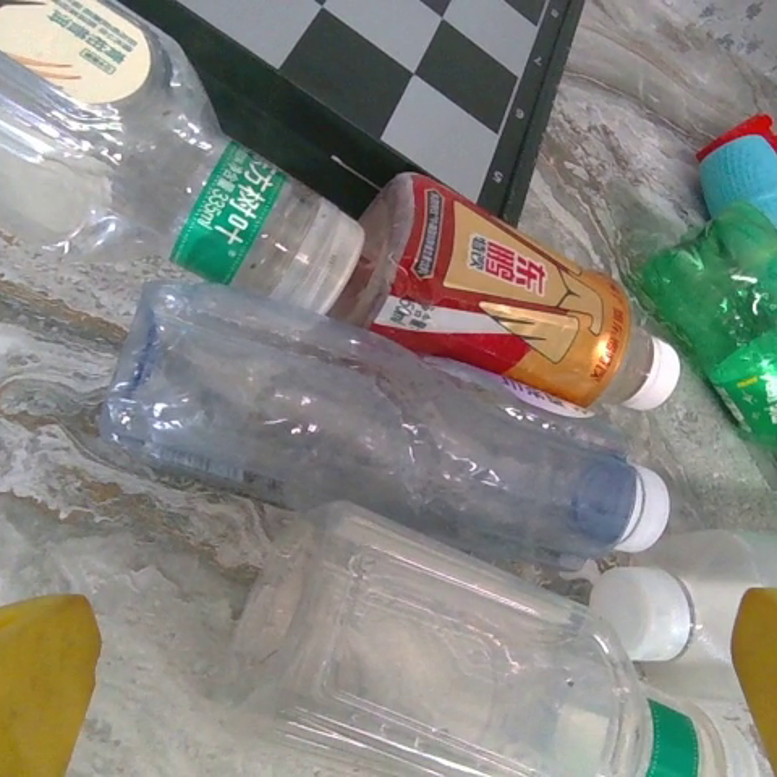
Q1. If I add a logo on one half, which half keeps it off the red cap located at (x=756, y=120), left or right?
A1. Left.

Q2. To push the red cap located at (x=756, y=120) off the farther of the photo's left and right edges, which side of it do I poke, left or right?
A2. Right.

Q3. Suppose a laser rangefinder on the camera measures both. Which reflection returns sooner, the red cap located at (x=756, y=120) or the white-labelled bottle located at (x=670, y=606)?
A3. The white-labelled bottle.

